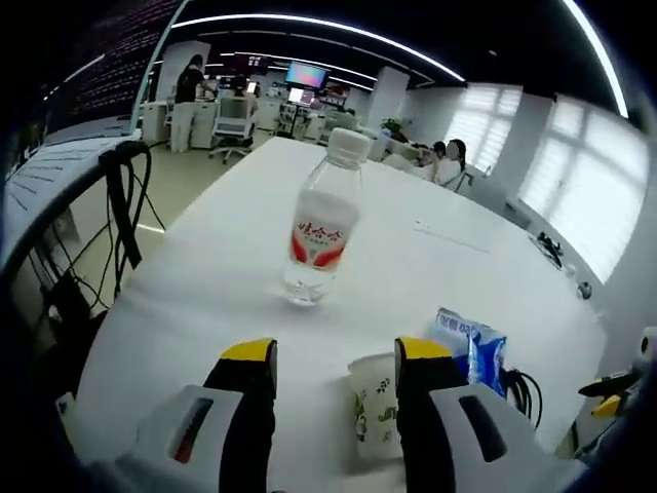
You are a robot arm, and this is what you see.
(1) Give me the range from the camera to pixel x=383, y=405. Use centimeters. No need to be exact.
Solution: Pixel x=383, y=405 sits about 11cm away.
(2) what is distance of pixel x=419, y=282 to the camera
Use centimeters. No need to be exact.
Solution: It's roughly 32cm from the lens.
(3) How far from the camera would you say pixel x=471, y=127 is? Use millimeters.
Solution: Approximately 3132mm.
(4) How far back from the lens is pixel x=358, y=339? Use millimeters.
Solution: Pixel x=358, y=339 sits about 215mm away.
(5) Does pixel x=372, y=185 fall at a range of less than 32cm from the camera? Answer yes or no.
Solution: No.
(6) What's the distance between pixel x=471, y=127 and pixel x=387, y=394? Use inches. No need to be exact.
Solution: About 182in apart.
